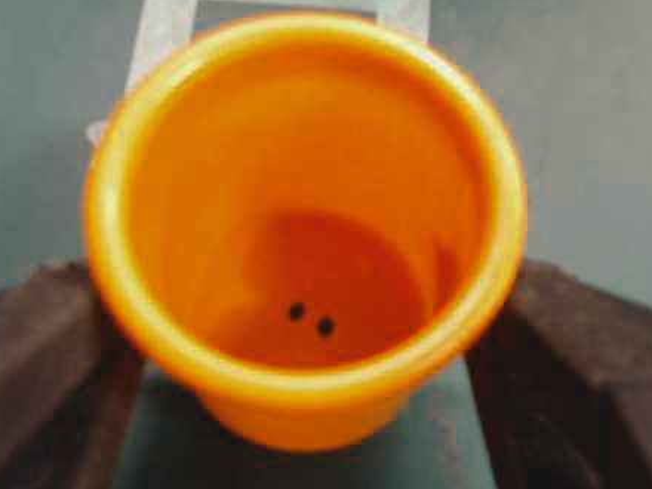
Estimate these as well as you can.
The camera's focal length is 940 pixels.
Is the spot at pixel (251,236) more in the foreground than the spot at pixel (57,274)? Answer yes or no.
Answer: No
Is the spot at pixel (581,246) more in the foreground than the spot at pixel (34,297)? Answer yes or no.
Answer: No
Is the spot at pixel (137,183) more in the foreground than the spot at pixel (231,452)? Answer yes or no.
Answer: Yes
Please report the distance between the lens and the spot at pixel (249,263).
Answer: About 6.3 in
How long would a straight line from the spot at pixel (249,263) to the spot at pixel (57,274) be?
Answer: About 1.9 in
Straight-line distance, the spot at pixel (251,236) to the spot at pixel (581,246)?
Answer: About 2.3 in
